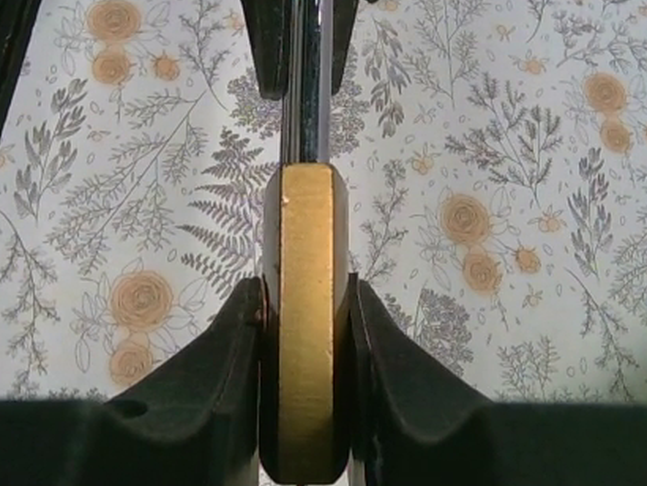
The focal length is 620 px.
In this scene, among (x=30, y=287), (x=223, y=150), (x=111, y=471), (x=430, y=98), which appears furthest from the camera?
(x=430, y=98)

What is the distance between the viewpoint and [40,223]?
0.406 metres

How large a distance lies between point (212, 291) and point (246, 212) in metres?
0.061

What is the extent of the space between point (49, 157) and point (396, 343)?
381 millimetres

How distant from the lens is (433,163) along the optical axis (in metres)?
0.471

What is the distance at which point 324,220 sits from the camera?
103 mm

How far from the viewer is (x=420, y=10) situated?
1.675 ft

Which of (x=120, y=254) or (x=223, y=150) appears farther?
(x=223, y=150)

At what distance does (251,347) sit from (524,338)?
14.94 inches

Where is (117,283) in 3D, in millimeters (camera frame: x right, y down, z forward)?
(-135, 26, 404)

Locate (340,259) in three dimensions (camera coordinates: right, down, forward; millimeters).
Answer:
(3, 3, 107)

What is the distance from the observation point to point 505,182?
1.570ft

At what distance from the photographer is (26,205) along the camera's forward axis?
0.407m

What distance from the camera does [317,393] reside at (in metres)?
0.099

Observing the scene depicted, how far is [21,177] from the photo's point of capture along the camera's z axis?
16.21 inches

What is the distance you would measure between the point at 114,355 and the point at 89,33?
9.35 inches

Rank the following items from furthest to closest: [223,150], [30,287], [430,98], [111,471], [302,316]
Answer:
1. [430,98]
2. [223,150]
3. [30,287]
4. [302,316]
5. [111,471]

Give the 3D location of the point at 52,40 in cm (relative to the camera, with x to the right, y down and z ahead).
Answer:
(-19.9, -14.9, 44.3)

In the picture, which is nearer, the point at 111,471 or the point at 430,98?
the point at 111,471

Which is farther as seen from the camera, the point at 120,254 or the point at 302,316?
the point at 120,254

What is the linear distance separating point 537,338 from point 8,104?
1.339ft

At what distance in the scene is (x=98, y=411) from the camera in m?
0.035

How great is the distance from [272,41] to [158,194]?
0.967ft
